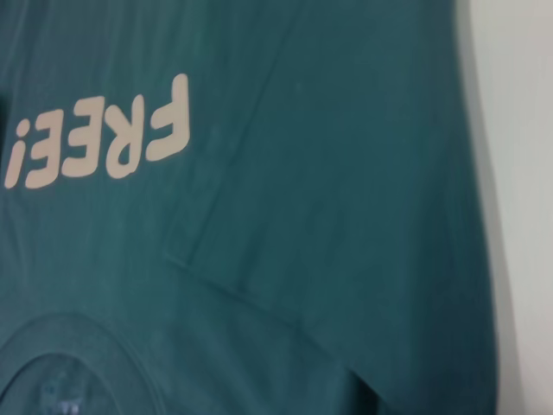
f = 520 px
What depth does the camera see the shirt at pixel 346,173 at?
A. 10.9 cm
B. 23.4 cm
B
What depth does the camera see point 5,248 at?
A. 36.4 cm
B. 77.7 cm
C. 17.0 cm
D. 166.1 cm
A
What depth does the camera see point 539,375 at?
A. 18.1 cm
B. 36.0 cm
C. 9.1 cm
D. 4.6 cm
A
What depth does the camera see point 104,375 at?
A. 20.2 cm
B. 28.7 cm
B
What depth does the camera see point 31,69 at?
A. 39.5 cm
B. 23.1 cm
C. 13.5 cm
A
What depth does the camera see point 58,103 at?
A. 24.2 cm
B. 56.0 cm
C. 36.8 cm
C
